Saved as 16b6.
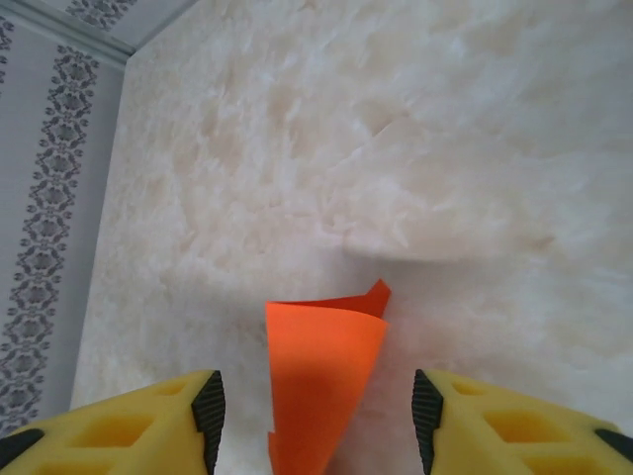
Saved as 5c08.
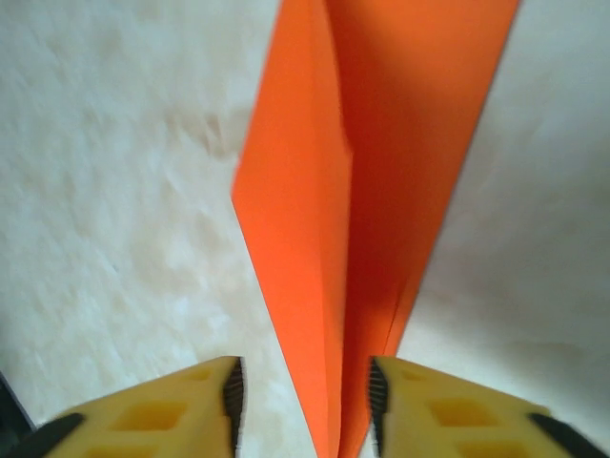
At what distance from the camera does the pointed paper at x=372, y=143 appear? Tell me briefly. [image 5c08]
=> The depth is 13.7 cm.
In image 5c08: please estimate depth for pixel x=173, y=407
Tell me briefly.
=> About 7.1 cm from the camera.
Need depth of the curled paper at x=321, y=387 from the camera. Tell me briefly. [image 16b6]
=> About 22.1 cm.
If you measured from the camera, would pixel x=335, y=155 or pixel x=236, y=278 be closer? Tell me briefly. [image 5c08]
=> Closer: pixel x=335, y=155
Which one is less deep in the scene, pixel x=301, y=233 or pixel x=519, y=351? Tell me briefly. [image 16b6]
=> pixel x=519, y=351
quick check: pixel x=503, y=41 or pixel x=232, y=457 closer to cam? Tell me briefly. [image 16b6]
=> The nearer one is pixel x=503, y=41.
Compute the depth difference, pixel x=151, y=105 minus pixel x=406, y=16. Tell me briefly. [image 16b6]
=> About 32.7 cm further away.
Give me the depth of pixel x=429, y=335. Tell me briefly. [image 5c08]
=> Around 12.7 cm.
